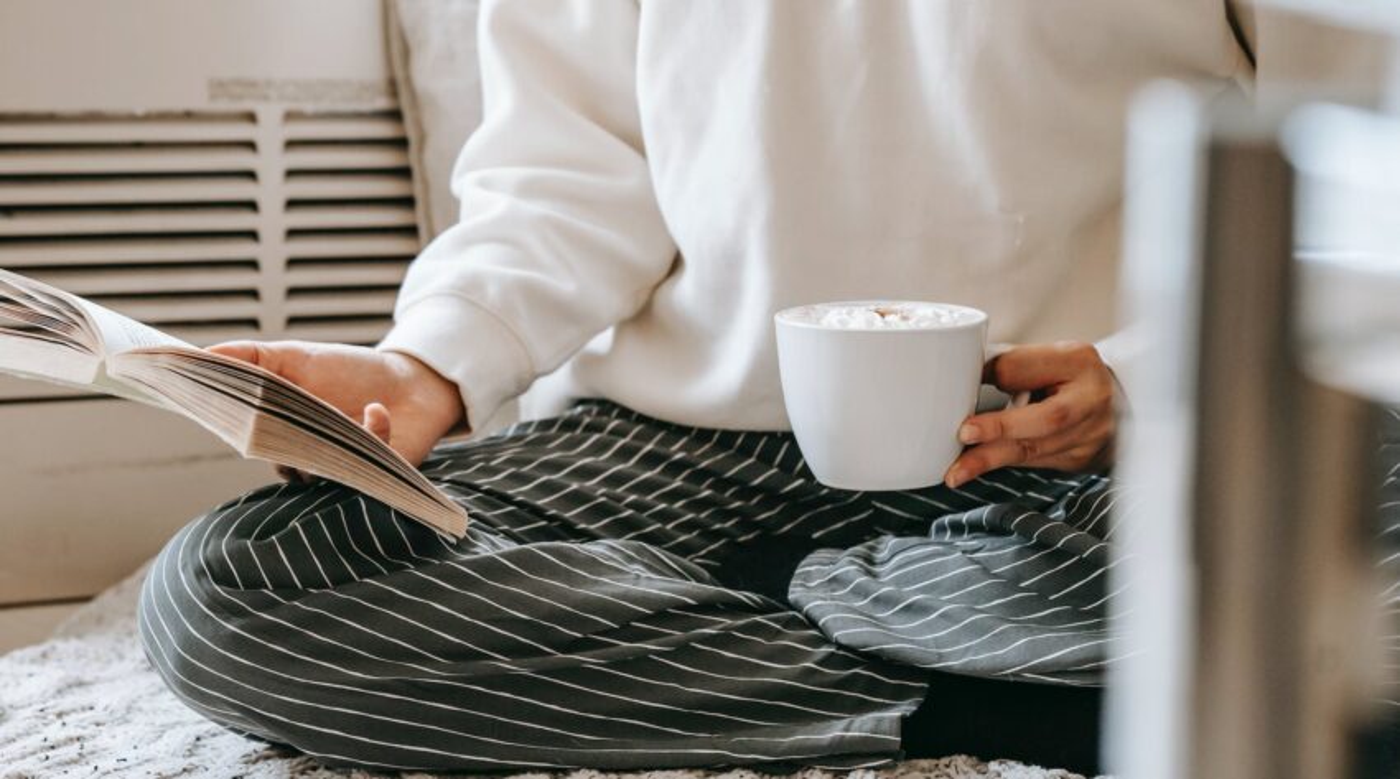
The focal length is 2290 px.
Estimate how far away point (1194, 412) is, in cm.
63.3
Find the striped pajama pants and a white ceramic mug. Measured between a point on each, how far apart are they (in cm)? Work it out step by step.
Striped pajama pants: at (621, 606), depth ≈ 108.1 cm
White ceramic mug: at (880, 392), depth ≈ 104.8 cm
Offset in the image plane ≈ 15.6 cm
Depth offset = 108.1 − 104.8 = 3.3 cm
Total distance = √(offset in the image plane² + depth offset²) = √(15.6² + 3.3²) = 15.9 cm
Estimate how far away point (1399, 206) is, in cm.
62.0
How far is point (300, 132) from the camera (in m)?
1.603
